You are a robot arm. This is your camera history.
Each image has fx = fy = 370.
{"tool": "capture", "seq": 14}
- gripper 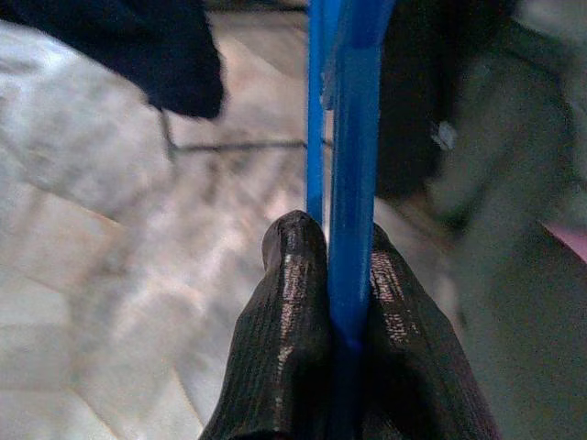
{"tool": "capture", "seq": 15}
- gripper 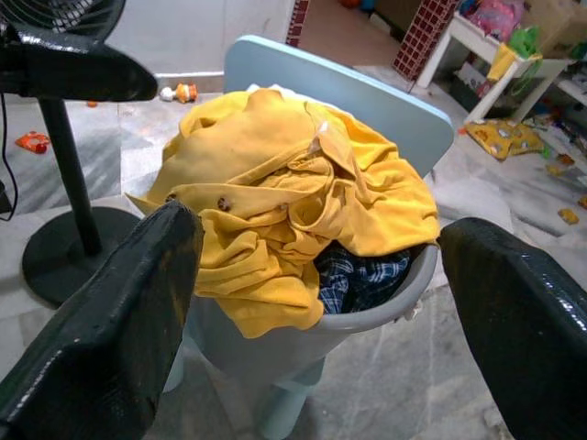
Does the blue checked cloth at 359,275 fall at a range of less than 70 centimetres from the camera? yes
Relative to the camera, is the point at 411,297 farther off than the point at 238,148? yes
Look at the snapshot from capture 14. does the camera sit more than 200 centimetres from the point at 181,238 no
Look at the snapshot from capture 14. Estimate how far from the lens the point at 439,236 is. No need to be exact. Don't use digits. ninety-four centimetres
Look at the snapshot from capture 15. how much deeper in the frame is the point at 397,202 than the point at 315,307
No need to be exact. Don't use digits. fifteen centimetres
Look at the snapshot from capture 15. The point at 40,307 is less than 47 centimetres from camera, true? no
